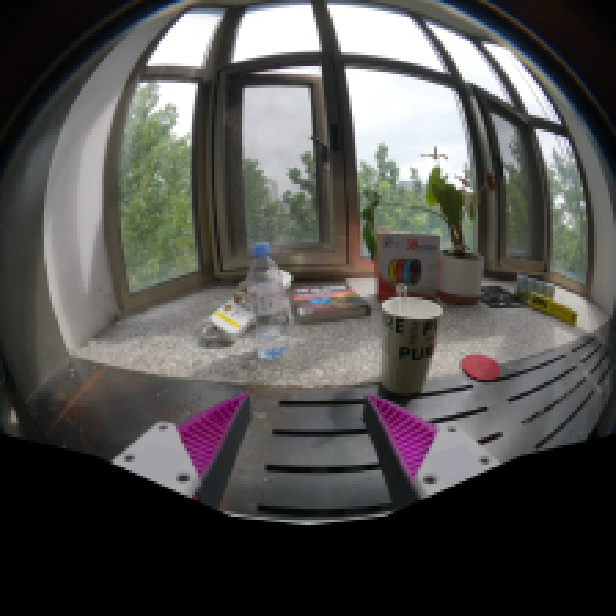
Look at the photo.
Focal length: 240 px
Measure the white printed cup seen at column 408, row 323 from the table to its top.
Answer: 12.9 cm.
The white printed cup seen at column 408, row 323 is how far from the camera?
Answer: 28.9 cm.
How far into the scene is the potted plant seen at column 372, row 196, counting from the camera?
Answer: 63.6 cm.
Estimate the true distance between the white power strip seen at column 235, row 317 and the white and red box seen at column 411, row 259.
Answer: 53.1 cm.
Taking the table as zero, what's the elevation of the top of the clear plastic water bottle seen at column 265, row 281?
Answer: 20.1 cm.
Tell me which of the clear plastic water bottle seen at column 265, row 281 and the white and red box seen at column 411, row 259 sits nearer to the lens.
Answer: The clear plastic water bottle.
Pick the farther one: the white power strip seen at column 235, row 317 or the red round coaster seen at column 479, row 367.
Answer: The white power strip.
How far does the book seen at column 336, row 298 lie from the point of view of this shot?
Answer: 70.4 cm.
